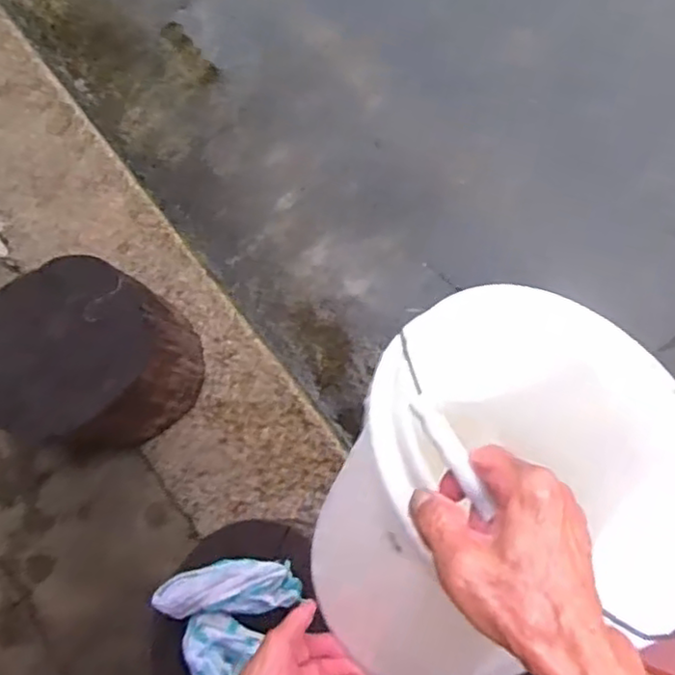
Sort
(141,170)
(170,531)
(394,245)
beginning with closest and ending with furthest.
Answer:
(170,531) < (394,245) < (141,170)

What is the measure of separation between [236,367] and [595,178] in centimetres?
81.7

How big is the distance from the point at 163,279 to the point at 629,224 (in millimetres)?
953

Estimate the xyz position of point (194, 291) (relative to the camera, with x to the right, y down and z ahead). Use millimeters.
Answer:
(-277, -94, 1358)

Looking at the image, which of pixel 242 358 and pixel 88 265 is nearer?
pixel 88 265

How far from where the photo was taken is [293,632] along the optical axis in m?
0.56

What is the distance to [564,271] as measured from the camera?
133.1 cm

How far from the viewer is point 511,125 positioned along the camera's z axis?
1388 mm

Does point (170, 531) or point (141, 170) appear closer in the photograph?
point (170, 531)

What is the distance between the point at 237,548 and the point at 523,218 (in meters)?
0.84

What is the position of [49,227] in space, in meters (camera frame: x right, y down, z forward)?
(-0.597, -0.238, 1.474)

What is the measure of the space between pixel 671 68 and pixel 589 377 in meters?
1.07

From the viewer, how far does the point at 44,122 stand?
1.54 m

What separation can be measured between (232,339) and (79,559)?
1.566ft

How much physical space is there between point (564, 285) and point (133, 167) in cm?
100.5

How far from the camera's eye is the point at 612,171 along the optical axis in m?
1.31

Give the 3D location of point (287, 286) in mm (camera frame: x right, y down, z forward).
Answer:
(-100, -109, 1414)

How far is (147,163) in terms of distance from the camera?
1.59m

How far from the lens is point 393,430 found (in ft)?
1.44

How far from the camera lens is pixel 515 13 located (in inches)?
61.45

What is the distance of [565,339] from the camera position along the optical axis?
53.3cm

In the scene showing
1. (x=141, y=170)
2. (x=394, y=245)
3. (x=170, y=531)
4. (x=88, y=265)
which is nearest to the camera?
(x=88, y=265)

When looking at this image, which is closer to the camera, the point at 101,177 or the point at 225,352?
the point at 225,352
